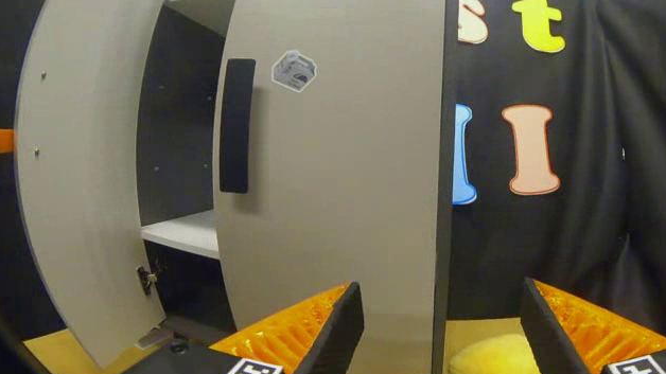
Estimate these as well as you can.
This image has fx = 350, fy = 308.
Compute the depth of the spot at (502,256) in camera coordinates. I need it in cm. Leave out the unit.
86.4
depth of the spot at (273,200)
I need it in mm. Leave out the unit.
368
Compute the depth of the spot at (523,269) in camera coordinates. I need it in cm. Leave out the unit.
86.7
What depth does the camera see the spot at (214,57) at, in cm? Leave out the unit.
62.0
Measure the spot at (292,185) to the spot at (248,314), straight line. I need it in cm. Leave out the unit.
19.1
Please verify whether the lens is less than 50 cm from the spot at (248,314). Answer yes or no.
yes
